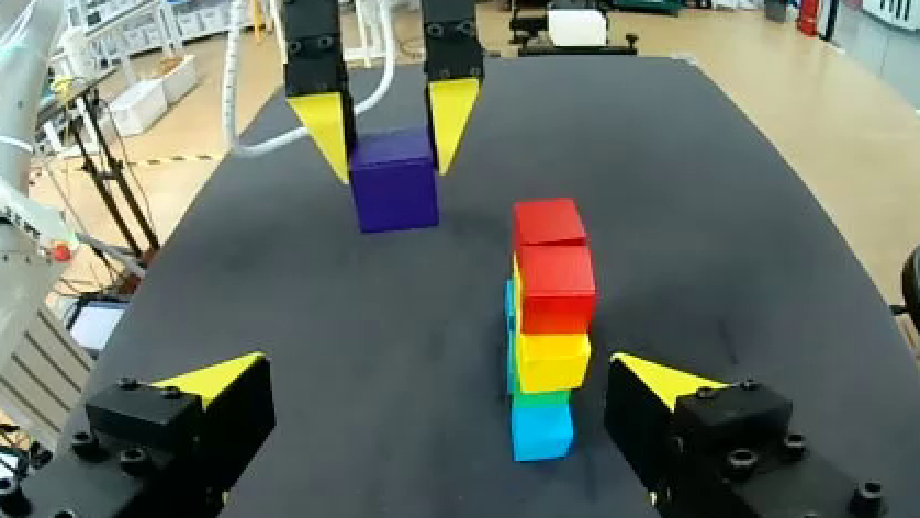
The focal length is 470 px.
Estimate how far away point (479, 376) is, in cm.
28.4
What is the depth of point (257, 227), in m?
0.423
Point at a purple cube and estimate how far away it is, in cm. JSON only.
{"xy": [389, 165], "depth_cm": 16.6}
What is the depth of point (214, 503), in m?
0.065
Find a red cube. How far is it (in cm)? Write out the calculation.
Pixel: (556, 271)
Edge pixels: (555, 247), (558, 334)
Apparent size = √((558 − 555)² + (334 − 247)²) = 87 px
True size ≈ 3.9 cm
Depth = focal length × true size ÷ apparent size = 470 × 3.9 ÷ 87 = 21.1 cm
